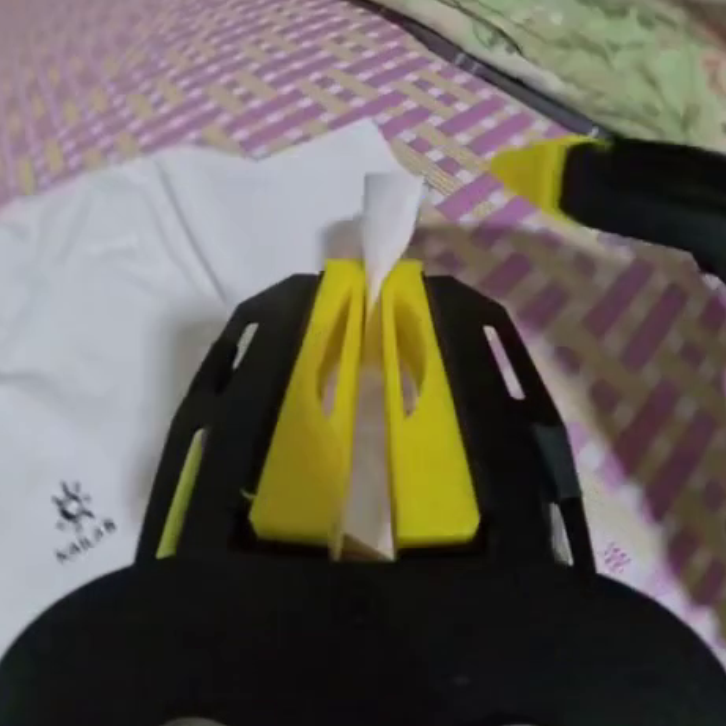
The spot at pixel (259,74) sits 13.0 inches from the camera.
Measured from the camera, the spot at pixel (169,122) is 12.3 inches away.
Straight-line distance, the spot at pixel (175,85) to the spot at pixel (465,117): 10.4 inches.
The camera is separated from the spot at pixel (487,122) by 11.8 inches.
